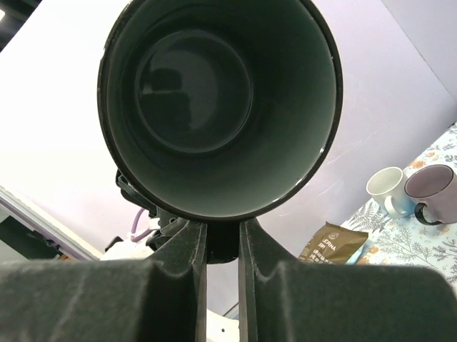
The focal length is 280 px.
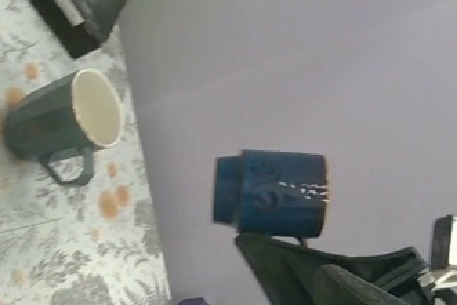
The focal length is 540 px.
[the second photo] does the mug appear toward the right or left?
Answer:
Left
